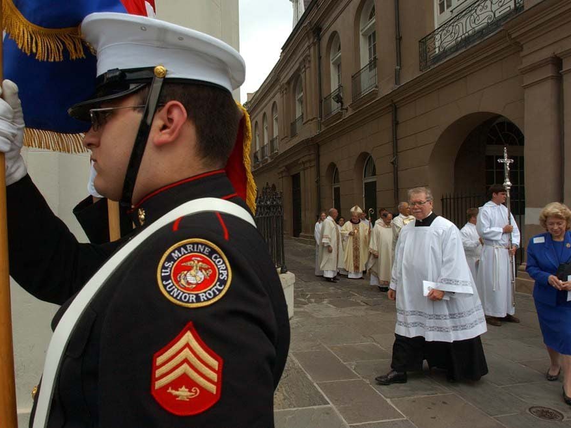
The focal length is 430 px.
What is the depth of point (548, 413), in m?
3.586
